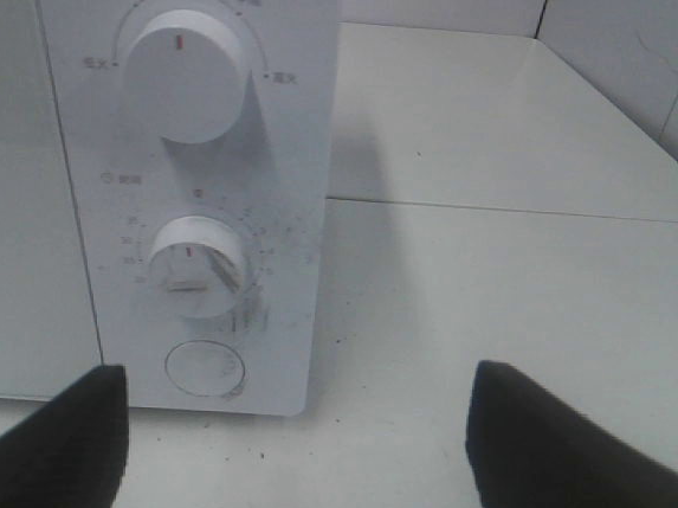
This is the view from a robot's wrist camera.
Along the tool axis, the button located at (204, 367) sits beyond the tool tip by 13 centimeters.
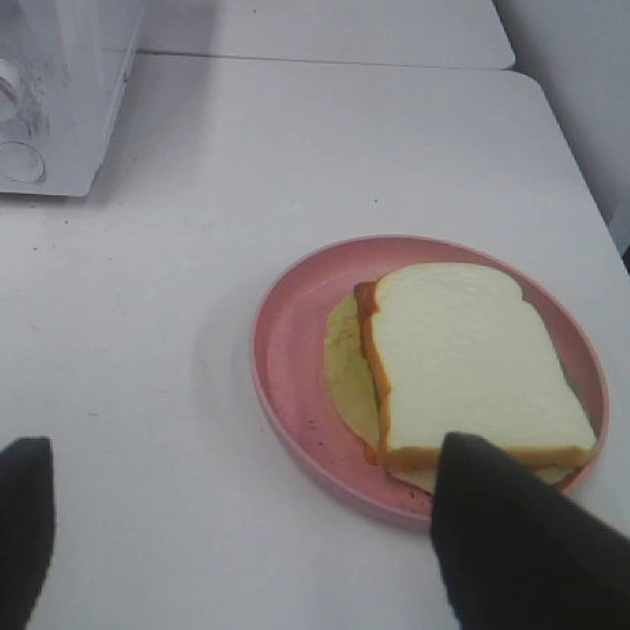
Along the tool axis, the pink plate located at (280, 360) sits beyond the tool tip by 29 centimeters.
